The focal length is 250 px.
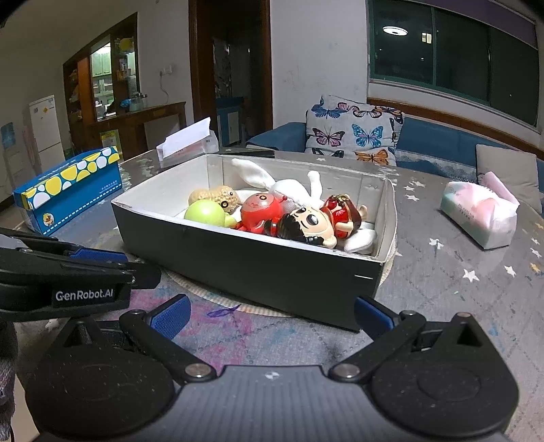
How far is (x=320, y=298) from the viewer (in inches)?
7.08

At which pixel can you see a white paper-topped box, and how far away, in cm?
(187, 141), 49.1 cm

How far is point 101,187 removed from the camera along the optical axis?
1.391 ft

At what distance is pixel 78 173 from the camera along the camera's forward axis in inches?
13.96

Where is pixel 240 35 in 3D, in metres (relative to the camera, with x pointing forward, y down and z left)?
(2.890, -2.987, 0.475)

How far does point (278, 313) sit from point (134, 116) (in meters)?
2.26

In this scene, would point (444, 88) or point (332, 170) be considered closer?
point (332, 170)

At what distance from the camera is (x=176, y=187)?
0.34 m

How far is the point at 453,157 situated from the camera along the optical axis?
1.43 meters

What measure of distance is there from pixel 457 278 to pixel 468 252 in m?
0.07

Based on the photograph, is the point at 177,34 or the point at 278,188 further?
the point at 177,34

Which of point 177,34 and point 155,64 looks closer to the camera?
point 177,34

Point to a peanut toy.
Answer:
[218,196]

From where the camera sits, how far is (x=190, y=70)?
2019mm

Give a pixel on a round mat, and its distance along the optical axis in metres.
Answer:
[211,299], 0.222 metres

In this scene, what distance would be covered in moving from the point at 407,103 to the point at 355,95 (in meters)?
0.55

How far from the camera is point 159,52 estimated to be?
197.9cm

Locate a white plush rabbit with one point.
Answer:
(282, 185)

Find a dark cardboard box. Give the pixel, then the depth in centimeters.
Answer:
[258,269], 18.9 centimeters

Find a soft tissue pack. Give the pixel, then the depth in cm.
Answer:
(479, 211), 26.4 cm

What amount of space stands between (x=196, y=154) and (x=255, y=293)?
396 millimetres

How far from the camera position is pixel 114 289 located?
0.338 feet

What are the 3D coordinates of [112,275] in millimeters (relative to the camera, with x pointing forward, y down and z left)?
(101, 19, 75)
